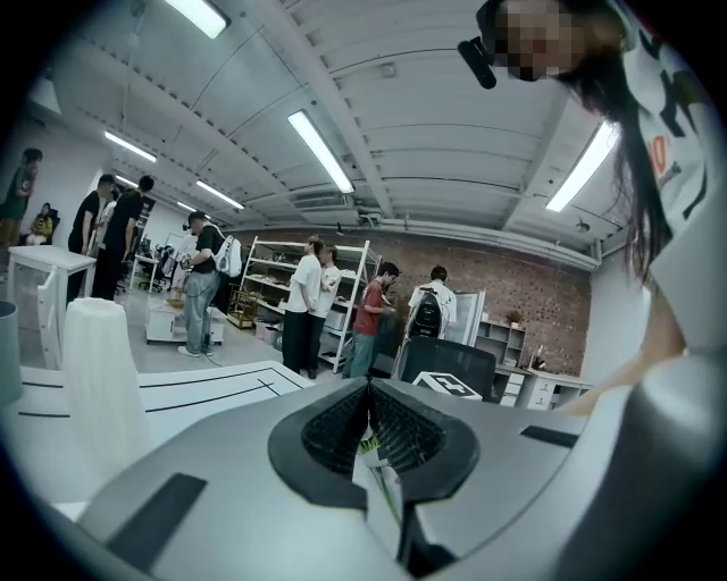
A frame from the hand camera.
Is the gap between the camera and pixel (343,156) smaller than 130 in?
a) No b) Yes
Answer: b)
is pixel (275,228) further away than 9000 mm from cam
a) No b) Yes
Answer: a)
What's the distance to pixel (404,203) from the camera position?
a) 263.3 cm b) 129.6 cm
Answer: a)
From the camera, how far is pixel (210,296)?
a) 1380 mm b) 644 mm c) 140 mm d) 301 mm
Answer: a)
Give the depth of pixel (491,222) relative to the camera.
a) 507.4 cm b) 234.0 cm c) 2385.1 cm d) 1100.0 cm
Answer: b)
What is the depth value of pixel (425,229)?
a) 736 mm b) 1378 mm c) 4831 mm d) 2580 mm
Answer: d)
